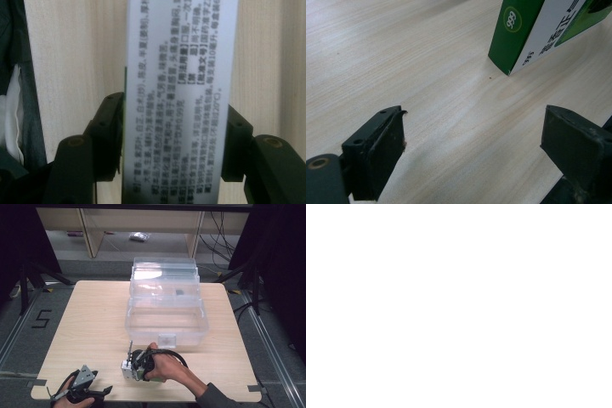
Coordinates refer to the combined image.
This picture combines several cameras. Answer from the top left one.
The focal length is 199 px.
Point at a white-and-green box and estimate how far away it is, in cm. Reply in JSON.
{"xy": [180, 76], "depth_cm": 6.1}
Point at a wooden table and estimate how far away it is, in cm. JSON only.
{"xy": [73, 39], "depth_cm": 13.6}
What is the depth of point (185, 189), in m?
0.068
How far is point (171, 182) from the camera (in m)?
0.067
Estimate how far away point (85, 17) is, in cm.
13.4
